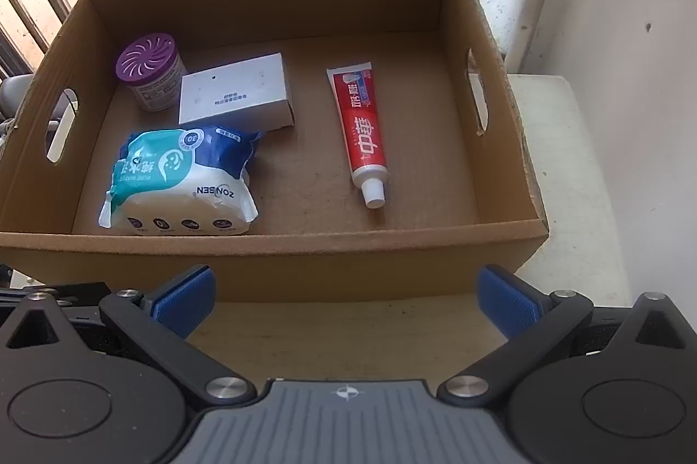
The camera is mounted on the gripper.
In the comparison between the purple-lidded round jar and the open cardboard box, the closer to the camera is the open cardboard box.
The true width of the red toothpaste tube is 2.9 cm.
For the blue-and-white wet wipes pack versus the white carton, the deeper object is the white carton.
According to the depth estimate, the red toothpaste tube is 31.5 cm from the camera.
